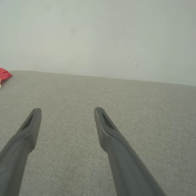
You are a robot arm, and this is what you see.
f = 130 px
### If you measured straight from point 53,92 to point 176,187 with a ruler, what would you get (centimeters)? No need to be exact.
30 cm

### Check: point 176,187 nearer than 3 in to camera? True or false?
False

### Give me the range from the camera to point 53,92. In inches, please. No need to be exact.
13 in

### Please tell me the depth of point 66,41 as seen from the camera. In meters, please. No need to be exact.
0.60 m

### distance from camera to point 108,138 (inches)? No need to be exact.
3 in

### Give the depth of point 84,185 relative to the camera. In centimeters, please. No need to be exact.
16 cm

